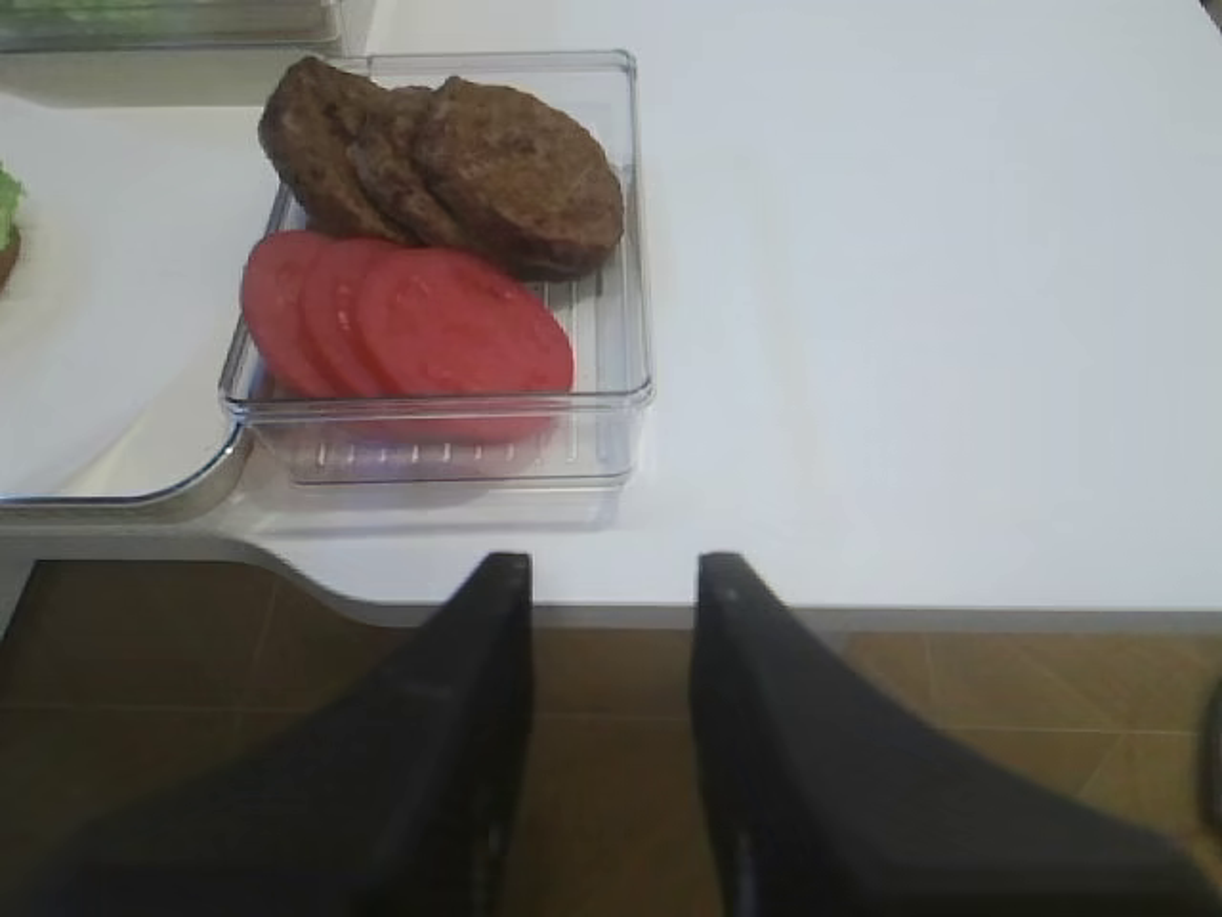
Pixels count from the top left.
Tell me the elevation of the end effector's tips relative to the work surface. approximately 15.8 cm
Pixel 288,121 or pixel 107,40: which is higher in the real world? pixel 288,121
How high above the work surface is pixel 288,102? approximately 6.6 cm
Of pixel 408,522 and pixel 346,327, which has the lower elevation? pixel 408,522
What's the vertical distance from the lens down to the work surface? approximately 27.1 cm
